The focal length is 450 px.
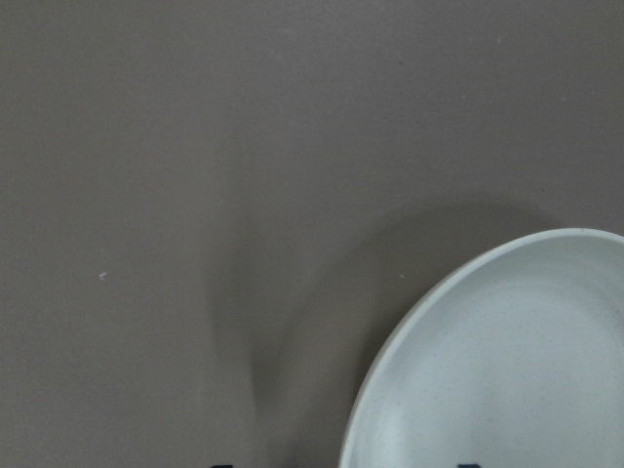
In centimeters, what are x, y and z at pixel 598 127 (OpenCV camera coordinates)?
(13.8, -5.3, 21.8)

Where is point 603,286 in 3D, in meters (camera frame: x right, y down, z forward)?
(0.133, 0.023, 0.207)

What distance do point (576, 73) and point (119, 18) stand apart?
0.20 meters

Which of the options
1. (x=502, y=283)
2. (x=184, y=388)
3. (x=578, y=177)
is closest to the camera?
(x=184, y=388)

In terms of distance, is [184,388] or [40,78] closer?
[40,78]

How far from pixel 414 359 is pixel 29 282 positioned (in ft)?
0.47

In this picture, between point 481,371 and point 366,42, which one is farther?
point 481,371

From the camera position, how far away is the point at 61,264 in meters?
0.15

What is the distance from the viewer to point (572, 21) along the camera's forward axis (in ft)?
0.68

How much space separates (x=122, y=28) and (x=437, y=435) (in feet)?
0.65

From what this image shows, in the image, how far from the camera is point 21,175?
144 millimetres

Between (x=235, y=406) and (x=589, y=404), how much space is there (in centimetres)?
17.1

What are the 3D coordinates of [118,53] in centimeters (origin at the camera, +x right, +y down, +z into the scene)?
(-6.4, -6.1, 15.1)

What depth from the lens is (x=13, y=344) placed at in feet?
0.48

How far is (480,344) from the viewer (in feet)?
0.65

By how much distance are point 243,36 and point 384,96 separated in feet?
0.19

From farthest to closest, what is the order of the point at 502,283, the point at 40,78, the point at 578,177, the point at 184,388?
the point at 578,177
the point at 502,283
the point at 184,388
the point at 40,78

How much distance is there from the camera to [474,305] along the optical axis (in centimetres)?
19.3

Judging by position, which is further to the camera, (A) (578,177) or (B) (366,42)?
(A) (578,177)

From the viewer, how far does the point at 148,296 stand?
0.523 ft

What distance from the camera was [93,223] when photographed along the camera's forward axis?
0.499ft

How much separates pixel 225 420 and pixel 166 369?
3.1 centimetres

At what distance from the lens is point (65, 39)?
14.5cm
